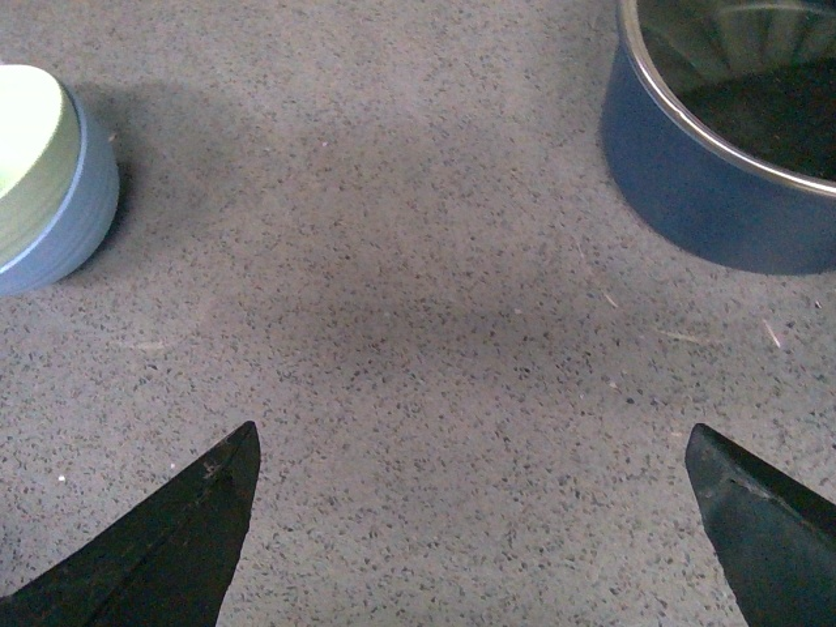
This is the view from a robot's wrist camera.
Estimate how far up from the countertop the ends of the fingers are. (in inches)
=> 6.0 inches
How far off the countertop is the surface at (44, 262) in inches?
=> 1.8 inches
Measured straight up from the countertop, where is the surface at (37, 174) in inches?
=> 3.0 inches
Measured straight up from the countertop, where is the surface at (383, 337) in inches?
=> 0.0 inches
